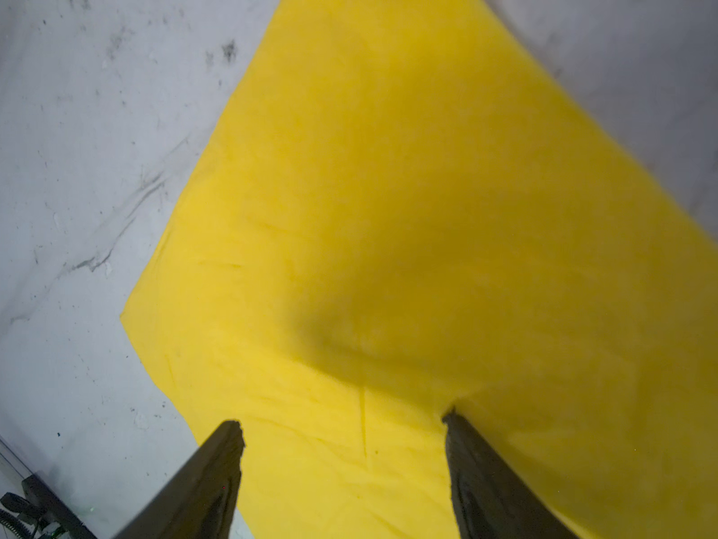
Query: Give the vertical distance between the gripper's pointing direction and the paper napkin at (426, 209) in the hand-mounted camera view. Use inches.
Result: 2.4 inches up
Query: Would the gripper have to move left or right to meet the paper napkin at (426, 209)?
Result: right
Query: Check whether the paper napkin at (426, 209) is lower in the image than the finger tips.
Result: no
